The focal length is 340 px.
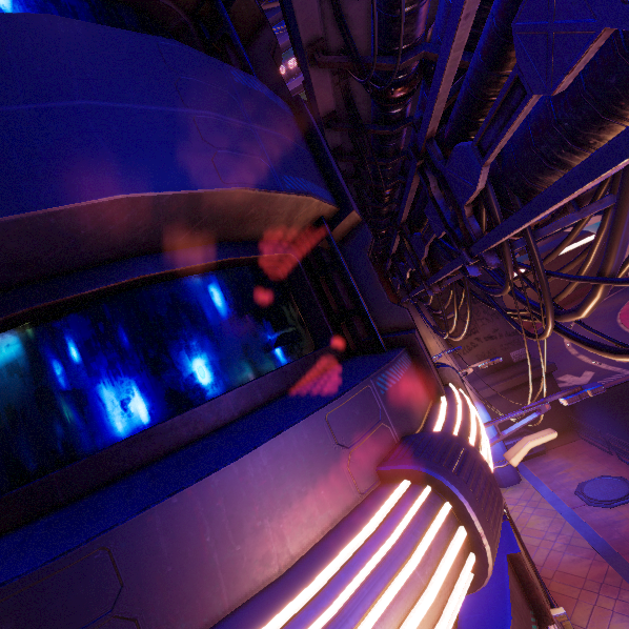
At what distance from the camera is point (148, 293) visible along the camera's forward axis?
261cm

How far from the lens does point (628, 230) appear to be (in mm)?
3855

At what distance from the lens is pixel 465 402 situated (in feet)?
11.4

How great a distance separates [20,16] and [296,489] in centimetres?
333

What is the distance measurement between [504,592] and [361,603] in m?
2.50

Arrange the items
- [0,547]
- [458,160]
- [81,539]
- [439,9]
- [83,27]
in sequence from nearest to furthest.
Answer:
[81,539], [0,547], [83,27], [458,160], [439,9]

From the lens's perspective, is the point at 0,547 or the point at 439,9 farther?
the point at 439,9

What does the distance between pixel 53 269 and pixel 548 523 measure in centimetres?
1844

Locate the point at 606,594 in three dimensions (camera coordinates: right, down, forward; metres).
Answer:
(8.84, 8.52, 10.22)

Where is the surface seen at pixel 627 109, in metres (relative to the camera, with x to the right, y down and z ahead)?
(2.69, -1.76, 3.02)

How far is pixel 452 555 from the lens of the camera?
1.84 m

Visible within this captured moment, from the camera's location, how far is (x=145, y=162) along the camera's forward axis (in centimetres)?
216

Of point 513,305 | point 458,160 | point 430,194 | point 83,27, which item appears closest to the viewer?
point 83,27

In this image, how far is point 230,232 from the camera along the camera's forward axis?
286 cm

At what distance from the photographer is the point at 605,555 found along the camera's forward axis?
1142 cm

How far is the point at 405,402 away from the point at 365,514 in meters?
1.13

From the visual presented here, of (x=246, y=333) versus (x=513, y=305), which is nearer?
(x=246, y=333)

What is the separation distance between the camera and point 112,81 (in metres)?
2.22

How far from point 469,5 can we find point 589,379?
30312 millimetres

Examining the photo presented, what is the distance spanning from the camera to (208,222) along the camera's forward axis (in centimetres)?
260

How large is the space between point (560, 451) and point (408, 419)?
813 inches

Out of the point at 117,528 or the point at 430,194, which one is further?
the point at 430,194

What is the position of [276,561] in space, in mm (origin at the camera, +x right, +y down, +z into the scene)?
(-211, 1347, 1795)
